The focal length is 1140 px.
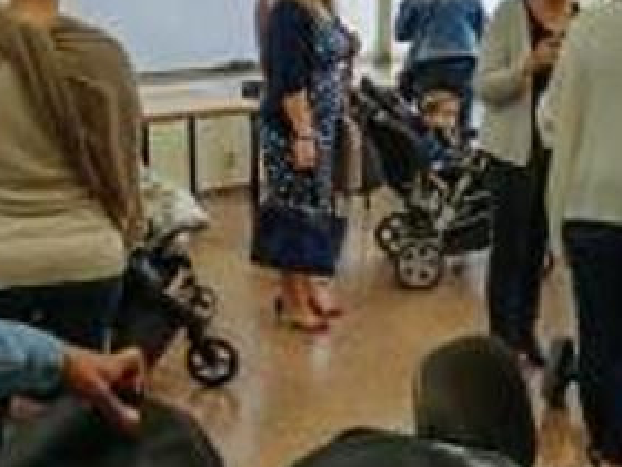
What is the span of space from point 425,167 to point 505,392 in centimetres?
312

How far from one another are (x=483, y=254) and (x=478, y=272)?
260mm

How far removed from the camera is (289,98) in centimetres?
394

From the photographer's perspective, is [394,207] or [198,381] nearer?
[198,381]

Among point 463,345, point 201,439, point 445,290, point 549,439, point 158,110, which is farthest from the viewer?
point 158,110

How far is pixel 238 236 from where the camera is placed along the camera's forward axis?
5.88m

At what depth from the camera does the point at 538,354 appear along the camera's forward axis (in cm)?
384

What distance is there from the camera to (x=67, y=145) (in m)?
2.21

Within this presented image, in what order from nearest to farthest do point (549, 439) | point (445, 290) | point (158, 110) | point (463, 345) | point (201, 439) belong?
point (201, 439) < point (463, 345) < point (549, 439) < point (445, 290) < point (158, 110)

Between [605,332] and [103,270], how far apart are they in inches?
49.3

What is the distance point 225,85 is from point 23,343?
18.8 feet

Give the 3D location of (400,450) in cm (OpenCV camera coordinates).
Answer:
(10, 24, 127)

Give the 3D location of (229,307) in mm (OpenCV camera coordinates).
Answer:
(-323, 307, 4704)

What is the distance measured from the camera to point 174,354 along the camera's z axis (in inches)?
165

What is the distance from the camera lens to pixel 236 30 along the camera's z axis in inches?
269

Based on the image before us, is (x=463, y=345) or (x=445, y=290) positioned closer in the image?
(x=463, y=345)

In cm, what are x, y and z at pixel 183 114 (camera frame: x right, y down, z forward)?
(-63, -59, 584)

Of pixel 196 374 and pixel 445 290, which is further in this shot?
pixel 445 290

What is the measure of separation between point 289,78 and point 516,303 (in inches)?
42.5

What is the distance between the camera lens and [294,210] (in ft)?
13.8

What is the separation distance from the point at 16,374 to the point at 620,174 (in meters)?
1.84

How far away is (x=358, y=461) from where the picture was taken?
4.14ft

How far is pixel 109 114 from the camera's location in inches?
87.4
